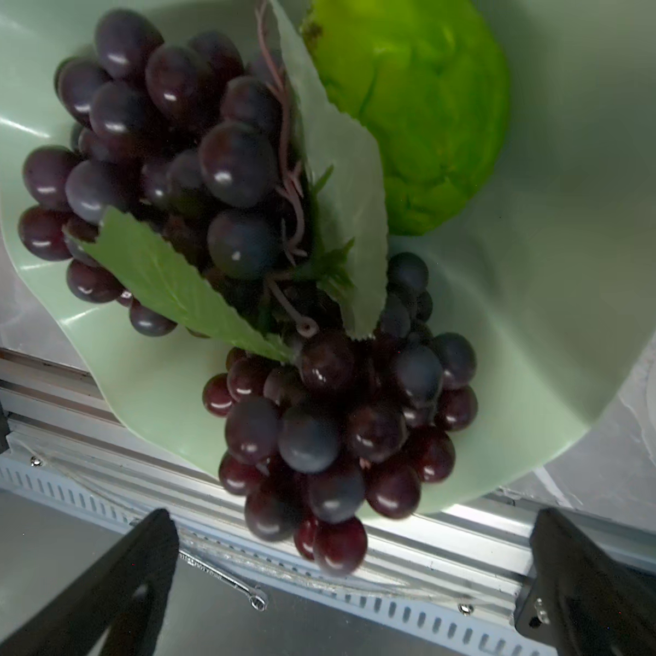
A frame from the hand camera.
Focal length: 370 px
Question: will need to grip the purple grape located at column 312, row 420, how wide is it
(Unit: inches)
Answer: 0.7 inches.

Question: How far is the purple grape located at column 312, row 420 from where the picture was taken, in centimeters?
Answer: 10.0 centimeters.

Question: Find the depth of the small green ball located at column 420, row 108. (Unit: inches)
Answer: 3.6 inches.

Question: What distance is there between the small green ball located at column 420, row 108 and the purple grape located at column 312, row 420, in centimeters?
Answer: 8.0 centimeters.

